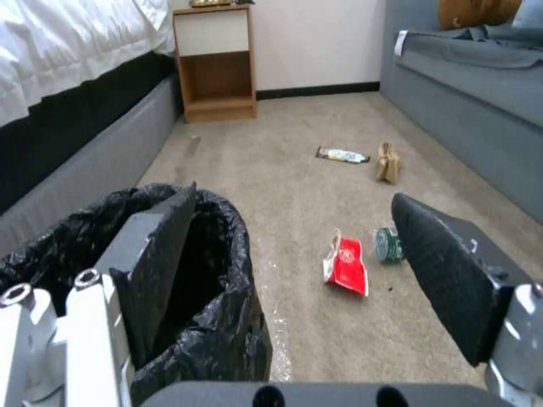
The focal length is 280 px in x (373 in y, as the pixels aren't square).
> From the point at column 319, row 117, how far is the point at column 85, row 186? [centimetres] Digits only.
111.7
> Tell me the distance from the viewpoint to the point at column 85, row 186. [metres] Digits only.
0.750
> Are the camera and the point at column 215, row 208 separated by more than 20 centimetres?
yep
